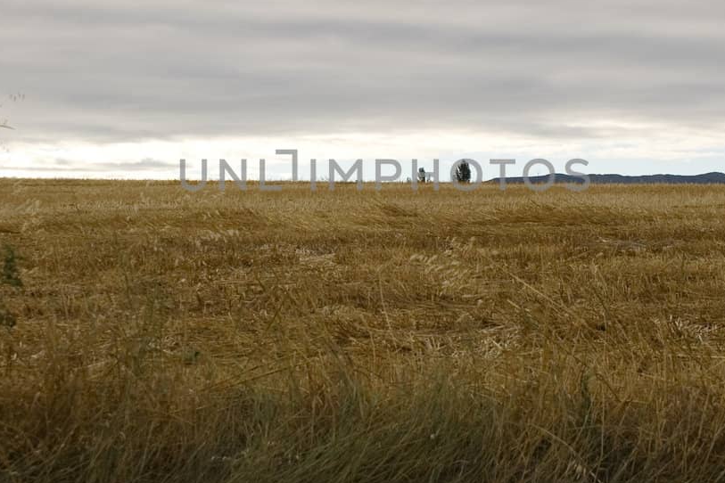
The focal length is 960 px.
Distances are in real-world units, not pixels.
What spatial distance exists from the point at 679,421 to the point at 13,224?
18442 mm

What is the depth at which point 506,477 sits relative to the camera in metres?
3.63

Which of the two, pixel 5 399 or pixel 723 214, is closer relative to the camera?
pixel 5 399

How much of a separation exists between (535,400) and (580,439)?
0.87 feet

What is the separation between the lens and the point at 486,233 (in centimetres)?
2056

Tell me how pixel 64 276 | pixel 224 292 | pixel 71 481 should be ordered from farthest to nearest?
pixel 64 276 → pixel 224 292 → pixel 71 481

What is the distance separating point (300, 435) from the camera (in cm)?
380

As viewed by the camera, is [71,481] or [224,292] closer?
[71,481]

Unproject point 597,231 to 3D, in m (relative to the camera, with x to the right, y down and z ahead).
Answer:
(5.23, -0.24, 21.41)

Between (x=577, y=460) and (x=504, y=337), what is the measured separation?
15.9 ft

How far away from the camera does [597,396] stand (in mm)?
4237

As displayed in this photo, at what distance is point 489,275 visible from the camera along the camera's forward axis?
44.4ft

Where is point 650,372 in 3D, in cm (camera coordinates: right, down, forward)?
(141, 64, 475)

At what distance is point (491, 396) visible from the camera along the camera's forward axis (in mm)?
4155

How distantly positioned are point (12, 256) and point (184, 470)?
1.13 m

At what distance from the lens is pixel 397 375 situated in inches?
176

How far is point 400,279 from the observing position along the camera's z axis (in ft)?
42.0

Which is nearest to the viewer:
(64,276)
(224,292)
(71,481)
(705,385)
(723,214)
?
(71,481)

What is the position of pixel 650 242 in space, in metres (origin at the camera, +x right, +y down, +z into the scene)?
(5.80, 0.02, 19.32)

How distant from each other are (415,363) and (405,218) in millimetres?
18627

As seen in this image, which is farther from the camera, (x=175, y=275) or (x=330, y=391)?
(x=175, y=275)

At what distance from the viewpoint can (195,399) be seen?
13.0 feet

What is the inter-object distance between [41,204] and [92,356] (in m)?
24.8
